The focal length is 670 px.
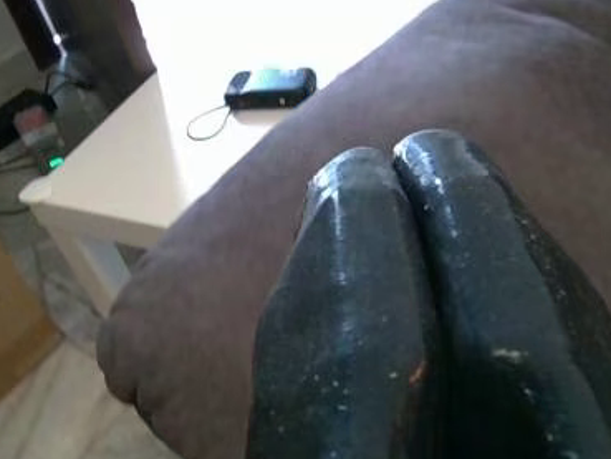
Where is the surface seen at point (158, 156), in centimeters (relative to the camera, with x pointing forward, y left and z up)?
(84.9, 18.5, 9.3)

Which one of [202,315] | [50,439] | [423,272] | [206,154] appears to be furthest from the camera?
[50,439]

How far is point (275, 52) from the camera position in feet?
3.355

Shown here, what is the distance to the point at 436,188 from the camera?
7.6cm

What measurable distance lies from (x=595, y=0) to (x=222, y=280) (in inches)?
16.05

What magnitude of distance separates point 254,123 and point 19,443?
57.6cm

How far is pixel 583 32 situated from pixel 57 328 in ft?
2.979

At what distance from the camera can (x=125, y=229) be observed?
2.587ft

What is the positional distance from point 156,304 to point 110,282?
1.967 feet

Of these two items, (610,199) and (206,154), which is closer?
(610,199)

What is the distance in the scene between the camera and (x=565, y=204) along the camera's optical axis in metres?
0.415

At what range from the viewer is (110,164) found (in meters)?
0.862

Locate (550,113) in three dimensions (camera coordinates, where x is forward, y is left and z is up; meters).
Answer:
(0.452, -0.168, 0.080)

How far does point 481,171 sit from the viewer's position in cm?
7.8

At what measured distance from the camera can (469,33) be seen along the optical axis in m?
0.519

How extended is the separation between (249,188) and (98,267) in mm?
563

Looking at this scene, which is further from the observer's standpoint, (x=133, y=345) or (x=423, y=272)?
(x=133, y=345)

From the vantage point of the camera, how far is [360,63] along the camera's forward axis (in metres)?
0.532

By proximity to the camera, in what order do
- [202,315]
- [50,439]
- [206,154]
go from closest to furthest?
[202,315] → [206,154] → [50,439]

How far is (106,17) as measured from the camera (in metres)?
0.998

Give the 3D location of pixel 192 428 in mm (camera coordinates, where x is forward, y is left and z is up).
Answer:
(357, 58, -103)

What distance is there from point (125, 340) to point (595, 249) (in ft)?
0.941

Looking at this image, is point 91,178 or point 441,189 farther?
point 91,178
